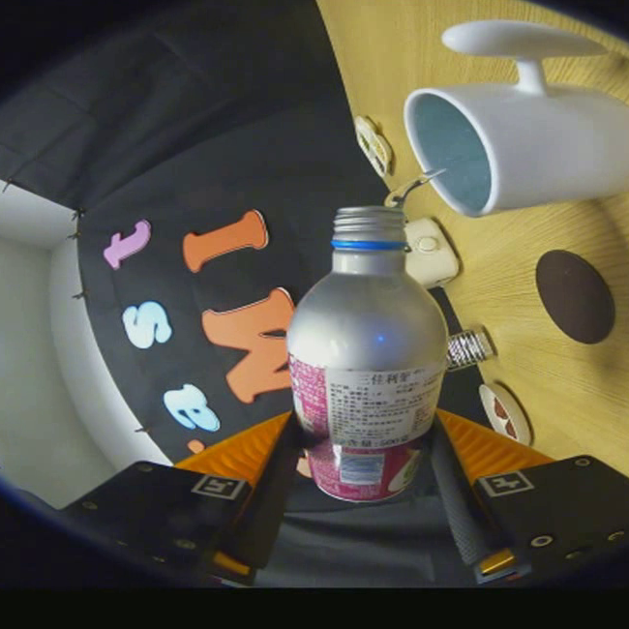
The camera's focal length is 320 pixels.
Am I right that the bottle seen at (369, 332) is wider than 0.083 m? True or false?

false

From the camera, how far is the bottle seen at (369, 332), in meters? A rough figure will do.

0.10

